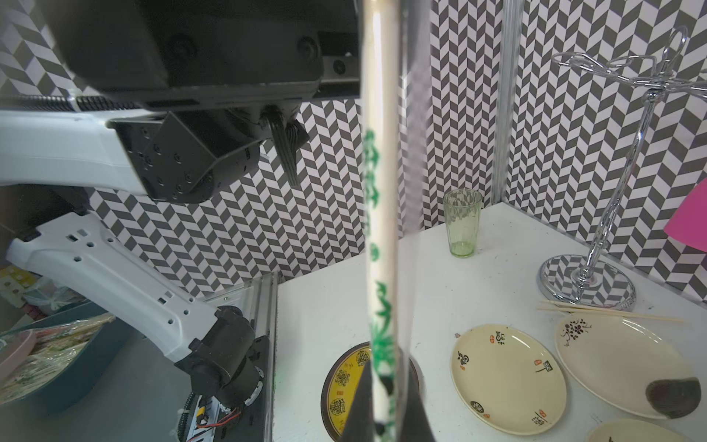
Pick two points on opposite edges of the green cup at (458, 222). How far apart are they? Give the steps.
Physical size ~ 7.1 cm
Edge pixels: (445, 220), (478, 225)
Size in pixels = sqrt((478 - 445)**2 + (225 - 220)**2) = 33 px
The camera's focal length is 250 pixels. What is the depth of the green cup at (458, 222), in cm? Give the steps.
Distance = focal length * physical size / size in pixels = 250 * 7.1 / 33 = 53.8 cm
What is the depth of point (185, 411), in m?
0.400
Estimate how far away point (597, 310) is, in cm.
42.9
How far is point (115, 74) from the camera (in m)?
0.076
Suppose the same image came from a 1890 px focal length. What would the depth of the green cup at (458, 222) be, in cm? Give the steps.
Distance = focal length * physical size / size in pixels = 1890 * 7.1 / 33 = 406.6 cm
